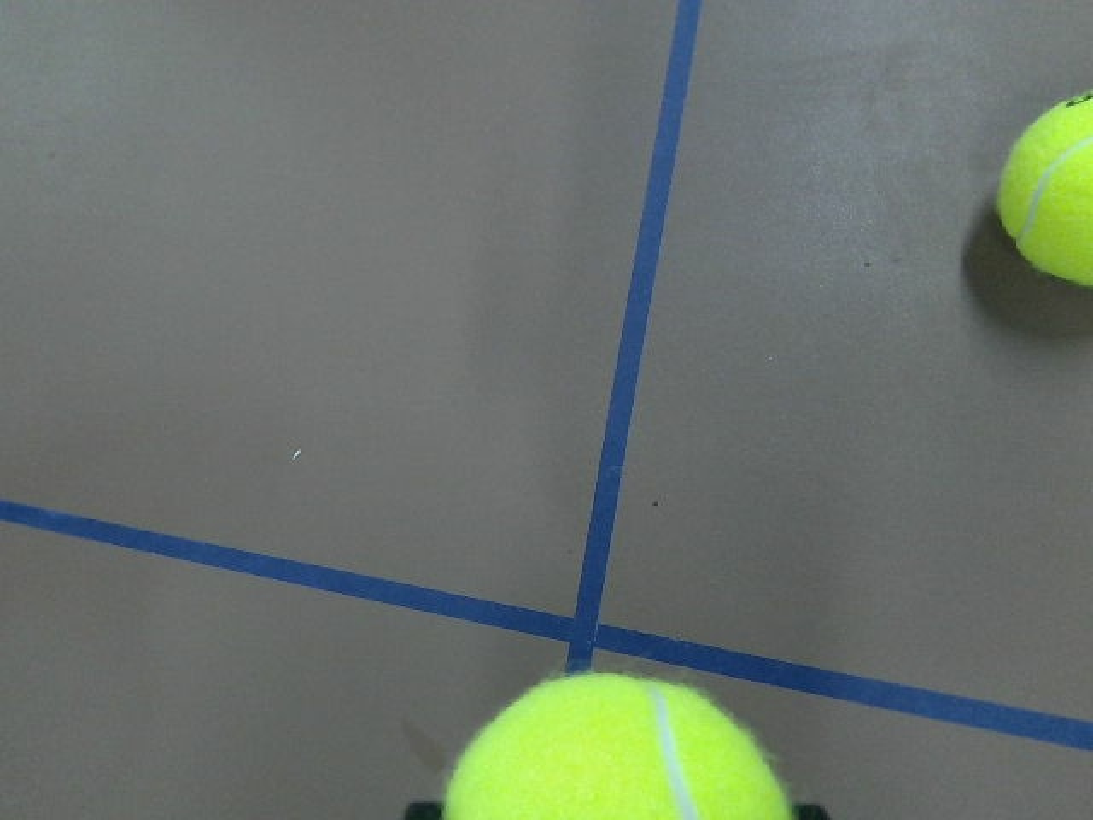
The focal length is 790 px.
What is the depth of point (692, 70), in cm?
35.0
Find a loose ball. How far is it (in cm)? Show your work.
Location: (1054, 169)
Edge pixels: (1044, 113), (1044, 274)
Apparent span = 274 − 113 = 161 px
Physical span ≈ 5.6 cm
Distance = focal length × physical span ÷ apparent span = 790 × 5.6 ÷ 161 = 27.5 cm
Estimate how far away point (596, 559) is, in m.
0.331
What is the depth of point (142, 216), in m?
0.403
